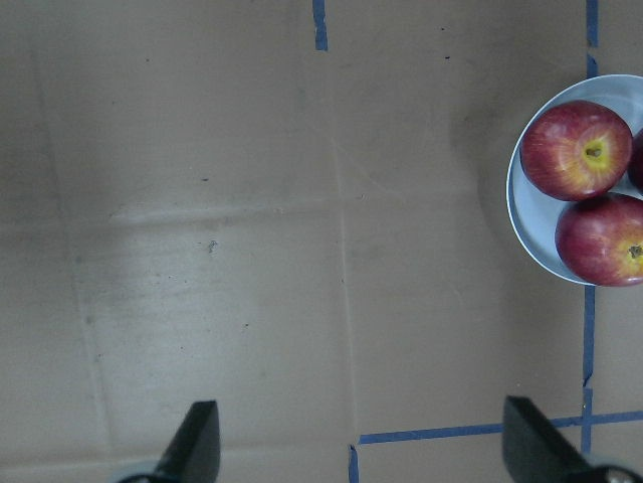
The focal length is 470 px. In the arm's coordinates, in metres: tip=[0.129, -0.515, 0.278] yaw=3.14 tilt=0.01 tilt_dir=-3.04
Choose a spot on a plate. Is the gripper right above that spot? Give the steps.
Plate: pixel (534, 211)
Going straight down, the gripper lands at: (334, 274)
Error right in the picture ≈ 0.182 m
Error up in the picture ≈ 0.053 m
Picture right, in the arm's axes = (cos(yaw), sin(yaw)) = (cos(3.14), sin(3.14)) = (-1.000, 0.002)
Picture up, in the arm's axes = (-sin(yaw), cos(yaw)) = (-0.002, -1.000)
Move = error right × picture right + error up × picture up = 0.182 × (-1.000, 0.002) + 0.053 × (-0.002, -1.000) = (-0.182, -0.053) m
New position = tip + move = (0.129, -0.515) + (-0.182, -0.053) = (-0.053, -0.568) m
Distance to move = √((-0.182)² + (-0.053)²) = 0.190 m
Lined up (within 0.02 m)? 0.190 ≥ 0.02, so no
